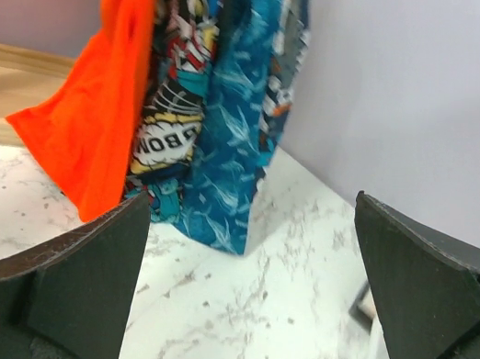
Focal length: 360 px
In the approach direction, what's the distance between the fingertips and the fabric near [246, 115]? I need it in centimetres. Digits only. 28.1
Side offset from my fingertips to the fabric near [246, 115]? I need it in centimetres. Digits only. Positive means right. -1.0
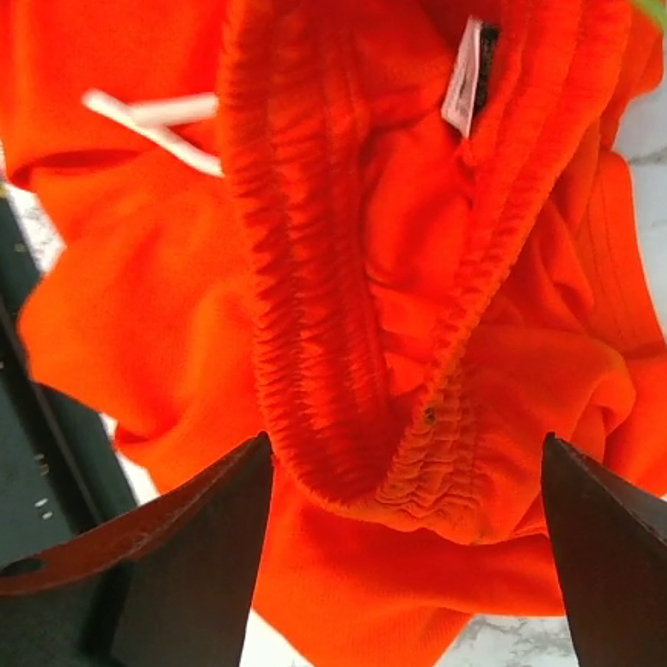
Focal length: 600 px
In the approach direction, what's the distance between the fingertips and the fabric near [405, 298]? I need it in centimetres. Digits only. 7.6
